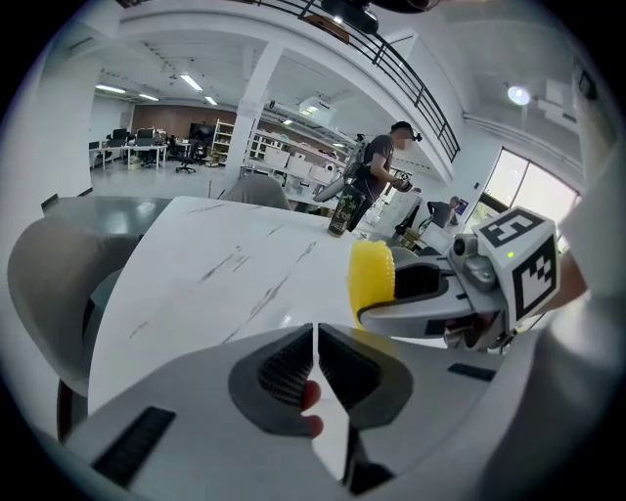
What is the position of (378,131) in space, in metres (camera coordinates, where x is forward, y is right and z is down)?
(2.937, 1.653, -2.992)

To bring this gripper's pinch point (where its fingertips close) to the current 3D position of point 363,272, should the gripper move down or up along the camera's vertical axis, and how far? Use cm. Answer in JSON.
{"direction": "up", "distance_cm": 3.5}

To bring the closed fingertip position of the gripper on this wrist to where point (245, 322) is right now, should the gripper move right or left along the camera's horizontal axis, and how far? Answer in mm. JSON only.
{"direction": "left", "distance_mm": 103}

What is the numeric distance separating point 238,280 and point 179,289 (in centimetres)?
9.8

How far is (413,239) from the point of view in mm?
3158

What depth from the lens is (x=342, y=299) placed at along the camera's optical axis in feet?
0.982

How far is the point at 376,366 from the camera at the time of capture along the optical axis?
0.052 meters

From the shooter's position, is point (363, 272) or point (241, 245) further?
point (241, 245)

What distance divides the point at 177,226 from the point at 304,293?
33.8 cm

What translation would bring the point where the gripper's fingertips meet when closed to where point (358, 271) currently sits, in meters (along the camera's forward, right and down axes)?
(0.015, 0.032, -0.035)

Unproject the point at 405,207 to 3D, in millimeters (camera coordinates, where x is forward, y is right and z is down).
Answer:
(3915, 2794, -1281)

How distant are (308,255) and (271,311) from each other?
0.639 feet

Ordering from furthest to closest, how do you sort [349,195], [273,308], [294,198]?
[294,198], [349,195], [273,308]

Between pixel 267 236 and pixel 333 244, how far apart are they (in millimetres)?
221

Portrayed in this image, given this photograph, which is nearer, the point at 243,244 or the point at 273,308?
the point at 273,308

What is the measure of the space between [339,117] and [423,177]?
3176 millimetres

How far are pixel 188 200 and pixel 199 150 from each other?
644.1 cm

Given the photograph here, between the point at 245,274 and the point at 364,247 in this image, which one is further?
the point at 245,274

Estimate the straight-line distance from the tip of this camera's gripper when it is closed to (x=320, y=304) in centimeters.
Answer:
16.5

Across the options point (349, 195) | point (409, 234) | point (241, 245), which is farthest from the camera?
point (409, 234)

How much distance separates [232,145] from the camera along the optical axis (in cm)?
149.3

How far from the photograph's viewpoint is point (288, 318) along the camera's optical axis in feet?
0.726

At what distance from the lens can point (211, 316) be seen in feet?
0.570

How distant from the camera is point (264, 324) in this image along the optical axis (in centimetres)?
19.8

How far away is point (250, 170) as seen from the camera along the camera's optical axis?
1727 mm

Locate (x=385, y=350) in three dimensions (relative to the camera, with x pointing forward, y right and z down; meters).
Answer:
(0.063, 0.038, 0.051)

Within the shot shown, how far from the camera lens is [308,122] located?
71.88 inches
